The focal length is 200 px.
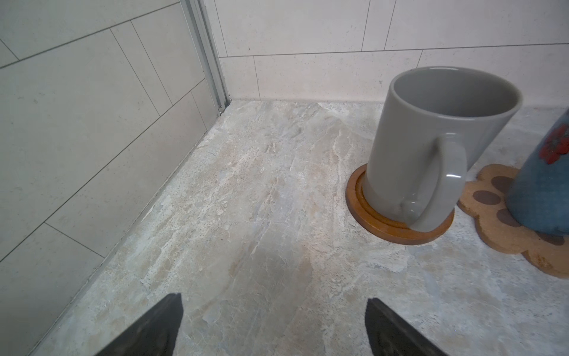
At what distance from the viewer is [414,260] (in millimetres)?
194

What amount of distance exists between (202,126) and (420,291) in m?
0.46

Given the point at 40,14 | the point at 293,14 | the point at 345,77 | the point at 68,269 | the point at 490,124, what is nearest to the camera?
the point at 490,124

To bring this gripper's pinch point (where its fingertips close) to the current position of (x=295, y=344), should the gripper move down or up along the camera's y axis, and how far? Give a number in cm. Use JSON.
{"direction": "down", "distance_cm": 7.1}

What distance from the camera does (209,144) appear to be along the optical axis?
359 millimetres

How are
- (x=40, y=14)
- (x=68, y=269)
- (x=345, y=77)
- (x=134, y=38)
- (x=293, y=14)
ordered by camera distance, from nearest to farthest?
(x=40, y=14)
(x=68, y=269)
(x=134, y=38)
(x=293, y=14)
(x=345, y=77)

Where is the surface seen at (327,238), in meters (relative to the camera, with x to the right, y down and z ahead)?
(0.055, 0.054, 0.219)

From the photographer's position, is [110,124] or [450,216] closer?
[450,216]

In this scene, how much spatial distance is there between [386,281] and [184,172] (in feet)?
0.99

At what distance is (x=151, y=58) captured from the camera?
0.32 meters

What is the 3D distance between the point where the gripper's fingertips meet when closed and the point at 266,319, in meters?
0.10

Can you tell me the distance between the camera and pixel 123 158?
29.9 centimetres

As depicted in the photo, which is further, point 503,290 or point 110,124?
point 110,124

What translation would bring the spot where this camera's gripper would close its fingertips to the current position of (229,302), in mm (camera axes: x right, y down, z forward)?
(-46, 54, 95)

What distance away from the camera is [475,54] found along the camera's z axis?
325 millimetres

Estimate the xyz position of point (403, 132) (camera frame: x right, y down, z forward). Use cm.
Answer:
(9.7, -3.8, 15.2)

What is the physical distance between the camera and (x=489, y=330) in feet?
0.51

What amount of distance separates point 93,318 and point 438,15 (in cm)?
57.5

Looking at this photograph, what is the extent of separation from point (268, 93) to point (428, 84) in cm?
34.3

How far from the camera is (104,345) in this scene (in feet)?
0.59

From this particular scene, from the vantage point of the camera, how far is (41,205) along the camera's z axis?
0.22 meters

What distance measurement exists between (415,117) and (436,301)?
0.15m

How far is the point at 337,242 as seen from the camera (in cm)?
21.5

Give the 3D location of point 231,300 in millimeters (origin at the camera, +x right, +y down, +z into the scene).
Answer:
(-44, 103, 191)

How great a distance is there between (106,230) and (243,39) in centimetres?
39.9

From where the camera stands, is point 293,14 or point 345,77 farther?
point 345,77

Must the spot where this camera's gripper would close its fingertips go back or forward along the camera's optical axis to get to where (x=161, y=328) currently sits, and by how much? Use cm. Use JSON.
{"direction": "back", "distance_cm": 2.1}
